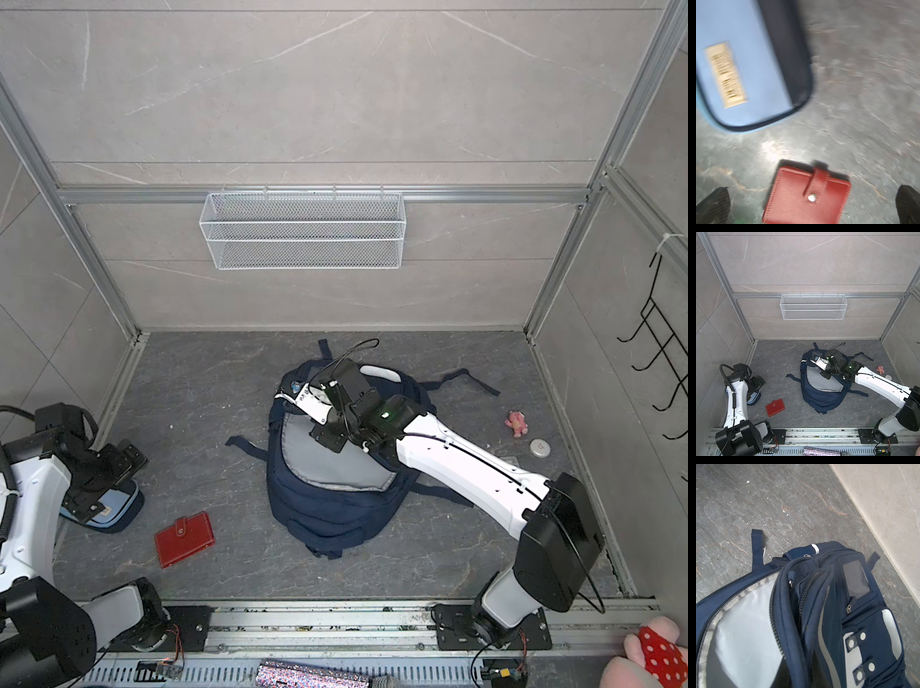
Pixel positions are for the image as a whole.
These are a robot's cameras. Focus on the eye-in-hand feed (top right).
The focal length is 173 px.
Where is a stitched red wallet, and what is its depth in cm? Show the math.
Pixel: (801, 208)
Opposite edges: (769, 188), (846, 201)
Apparent size = sqrt((846 - 769)^2 + (201 - 188)^2) = 78 px
Actual size ≈ 10.6 cm
Depth = focal length * actual size / apparent size = 173 * 10.6 / 78 = 23.5 cm
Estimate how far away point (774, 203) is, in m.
0.22
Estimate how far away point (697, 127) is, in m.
0.19
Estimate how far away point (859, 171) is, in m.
0.25
